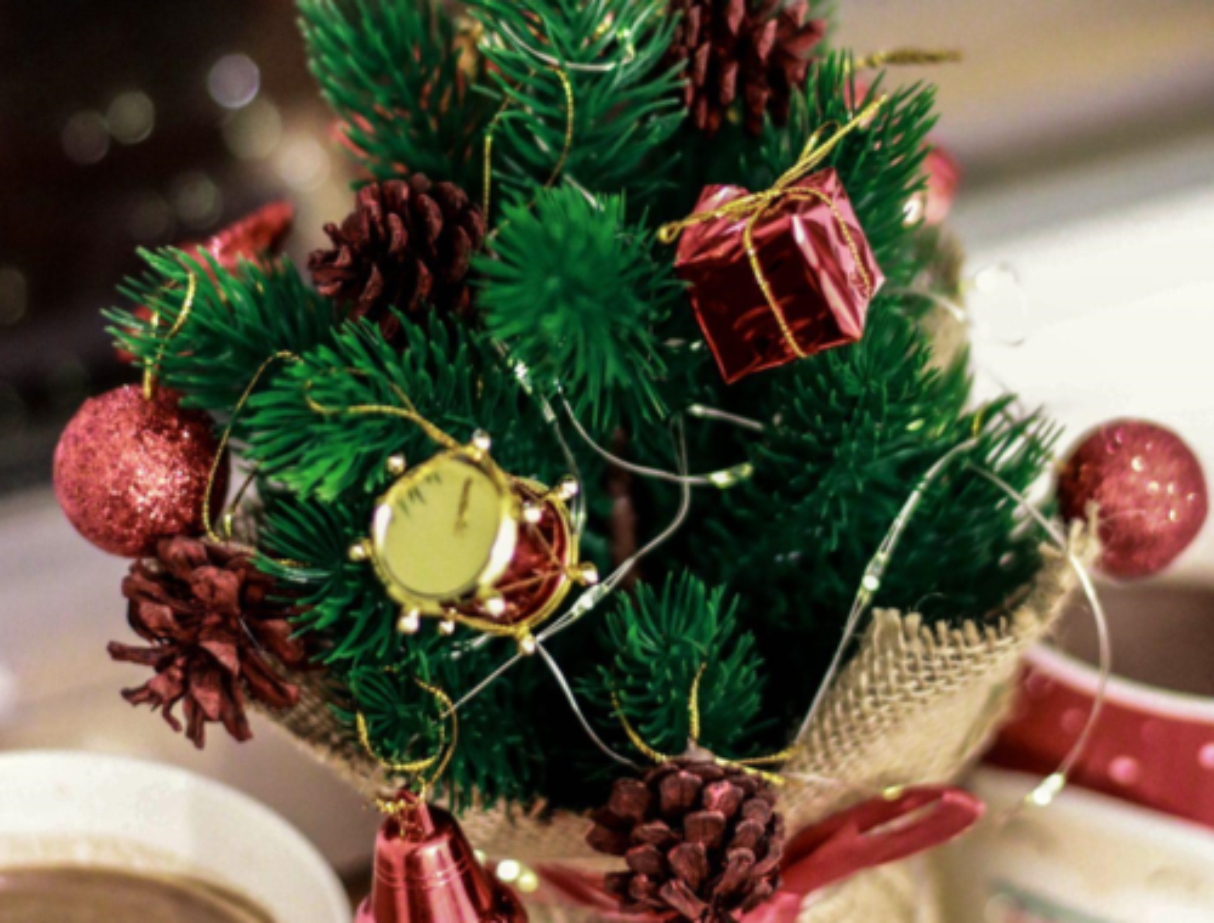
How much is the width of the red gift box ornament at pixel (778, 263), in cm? 3.3 centimetres
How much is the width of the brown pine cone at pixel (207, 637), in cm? 3.7 centimetres
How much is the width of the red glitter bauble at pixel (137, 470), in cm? 3.0 centimetres
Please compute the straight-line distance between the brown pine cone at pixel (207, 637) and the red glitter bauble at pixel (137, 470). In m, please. 0.033 metres
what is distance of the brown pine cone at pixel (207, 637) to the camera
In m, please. 0.260 metres
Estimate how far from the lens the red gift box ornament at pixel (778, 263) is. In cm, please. 24.2 centimetres
